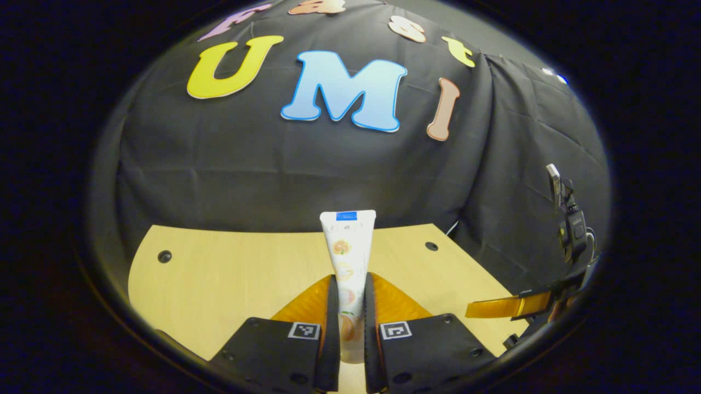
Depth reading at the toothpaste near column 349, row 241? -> 0.111 meters
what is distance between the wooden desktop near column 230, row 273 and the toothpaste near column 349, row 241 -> 0.423 meters
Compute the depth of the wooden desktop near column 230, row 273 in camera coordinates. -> 0.336 meters
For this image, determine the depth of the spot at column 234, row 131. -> 0.463 meters
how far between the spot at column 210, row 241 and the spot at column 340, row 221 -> 0.537 meters
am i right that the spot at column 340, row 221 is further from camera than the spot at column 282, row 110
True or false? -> False
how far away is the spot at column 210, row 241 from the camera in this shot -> 0.404 meters
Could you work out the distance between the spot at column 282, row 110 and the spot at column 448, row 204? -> 0.930 meters
